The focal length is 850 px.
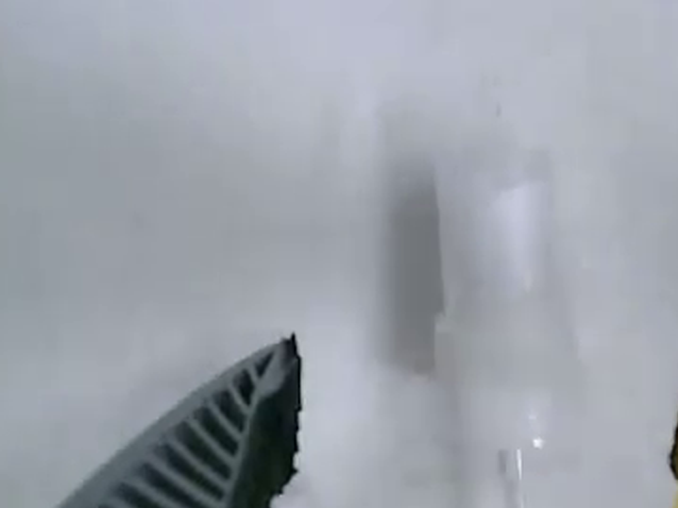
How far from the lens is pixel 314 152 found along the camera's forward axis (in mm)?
138

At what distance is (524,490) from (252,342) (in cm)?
5.4

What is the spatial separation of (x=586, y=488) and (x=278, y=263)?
0.07 metres

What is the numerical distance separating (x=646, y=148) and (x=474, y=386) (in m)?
0.05

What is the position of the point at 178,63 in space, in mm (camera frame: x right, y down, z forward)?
(-26, -31, 137)

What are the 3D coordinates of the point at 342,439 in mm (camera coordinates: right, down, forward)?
(1, 32, 149)

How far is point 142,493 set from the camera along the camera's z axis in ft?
0.32

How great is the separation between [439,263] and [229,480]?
5.6 centimetres

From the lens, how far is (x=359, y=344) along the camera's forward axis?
5.70 inches

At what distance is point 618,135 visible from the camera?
13.4 cm

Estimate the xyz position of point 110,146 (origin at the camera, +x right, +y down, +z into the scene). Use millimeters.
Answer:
(-37, -18, 141)

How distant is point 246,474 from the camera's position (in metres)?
0.10

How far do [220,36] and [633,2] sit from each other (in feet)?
0.21

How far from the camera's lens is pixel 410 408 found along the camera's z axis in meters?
0.15

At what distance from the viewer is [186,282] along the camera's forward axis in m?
0.14

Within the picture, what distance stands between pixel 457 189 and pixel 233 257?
0.04 meters

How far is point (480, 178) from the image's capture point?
13.7cm

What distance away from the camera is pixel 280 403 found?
11.6 centimetres
